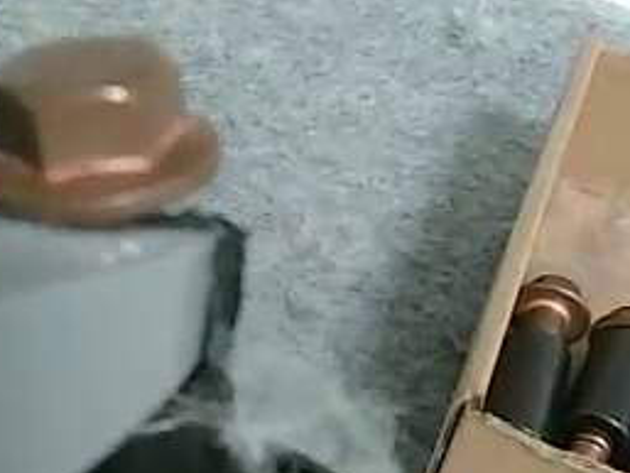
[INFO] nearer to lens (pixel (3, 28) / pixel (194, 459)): pixel (194, 459)
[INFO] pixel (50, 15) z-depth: 39.4 centimeters
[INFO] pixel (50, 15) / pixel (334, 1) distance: 11.3 centimeters
